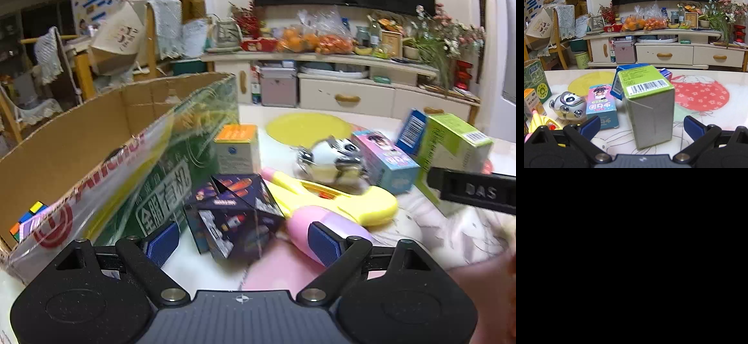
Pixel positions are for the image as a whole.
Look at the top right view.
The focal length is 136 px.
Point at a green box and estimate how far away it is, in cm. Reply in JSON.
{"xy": [650, 103], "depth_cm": 12.7}
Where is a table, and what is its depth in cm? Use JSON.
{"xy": [744, 103], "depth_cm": 20.1}
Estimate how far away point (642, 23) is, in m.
1.072
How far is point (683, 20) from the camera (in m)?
1.061
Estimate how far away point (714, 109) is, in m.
0.202
